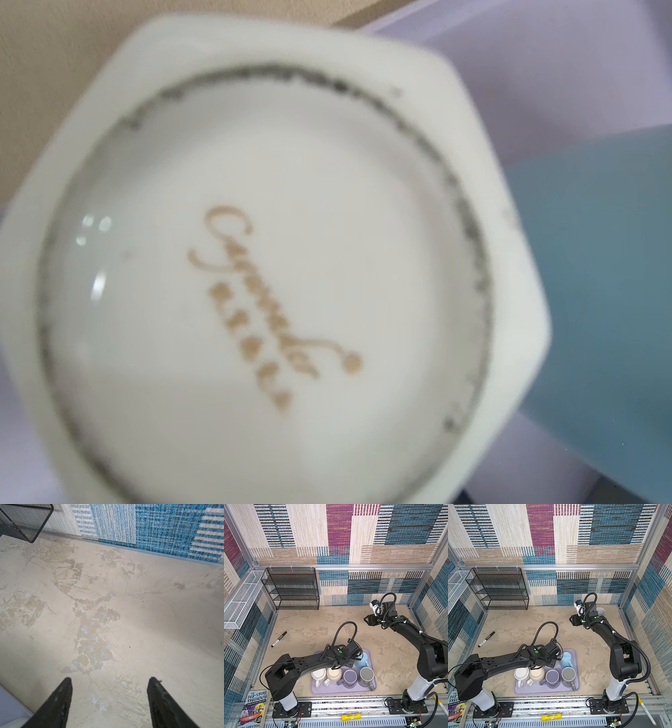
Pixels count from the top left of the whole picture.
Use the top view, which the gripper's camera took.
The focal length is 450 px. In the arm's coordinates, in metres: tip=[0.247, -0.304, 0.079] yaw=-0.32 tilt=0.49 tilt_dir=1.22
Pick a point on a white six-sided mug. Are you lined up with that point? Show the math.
White six-sided mug: at (257, 296)
Where the gripper would land: (311, 399)
Gap right in the image ≈ -0.007 m
Gap up in the image ≈ 0.044 m
Image right, in the arm's axes = (cos(yaw), sin(yaw)) = (cos(-0.32), sin(-0.32)) = (0.949, -0.315)
Image up, in the arm's axes = (-sin(yaw), cos(yaw)) = (0.315, 0.949)
Move = gap right × image right + gap up × image up = -0.007 × (0.949, -0.315) + 0.044 × (0.315, 0.949) = (0.007, 0.044) m
New position = tip + move = (0.247, -0.304) + (0.007, 0.044) = (0.254, -0.260) m
Length of the move = √(0.007² + 0.044²) = 0.045 m
Lined up (within 0.02 m)? 0.045 ≥ 0.02, so no
